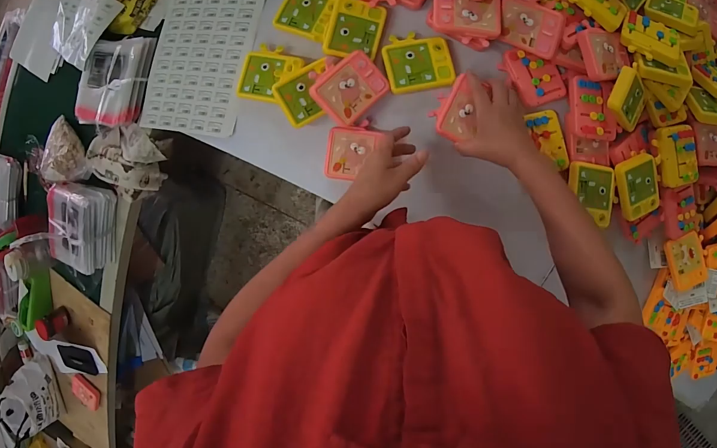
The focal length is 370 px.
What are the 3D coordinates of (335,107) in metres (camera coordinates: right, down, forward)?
(-0.034, -0.174, 0.528)

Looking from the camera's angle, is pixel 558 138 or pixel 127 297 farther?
pixel 127 297

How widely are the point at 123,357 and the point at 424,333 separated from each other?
1.162 m

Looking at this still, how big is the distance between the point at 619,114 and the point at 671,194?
0.192 m

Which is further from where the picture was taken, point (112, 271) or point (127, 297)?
point (127, 297)

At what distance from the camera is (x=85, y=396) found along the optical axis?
76.5 centimetres

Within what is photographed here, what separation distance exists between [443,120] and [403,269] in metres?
0.314

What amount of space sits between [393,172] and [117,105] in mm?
557

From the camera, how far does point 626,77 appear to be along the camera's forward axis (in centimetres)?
41.3

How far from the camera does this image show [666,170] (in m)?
0.461

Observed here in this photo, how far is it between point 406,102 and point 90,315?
0.883 metres

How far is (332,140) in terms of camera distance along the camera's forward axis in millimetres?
578

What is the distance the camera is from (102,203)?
62.0 centimetres

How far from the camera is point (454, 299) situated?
25.2 cm

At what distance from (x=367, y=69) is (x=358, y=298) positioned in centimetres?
40.4

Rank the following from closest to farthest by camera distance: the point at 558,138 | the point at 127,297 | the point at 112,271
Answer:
the point at 558,138 < the point at 112,271 < the point at 127,297

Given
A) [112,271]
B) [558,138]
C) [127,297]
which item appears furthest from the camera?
[127,297]

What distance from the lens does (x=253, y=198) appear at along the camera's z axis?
53.49 inches

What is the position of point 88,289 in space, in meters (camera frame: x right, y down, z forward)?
(-0.674, 0.134, 0.724)

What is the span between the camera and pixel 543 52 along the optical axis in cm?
47.3

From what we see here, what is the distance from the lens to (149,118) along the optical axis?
2.049 feet

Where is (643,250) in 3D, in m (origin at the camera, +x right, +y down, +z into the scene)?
(0.555, 0.027, 0.560)
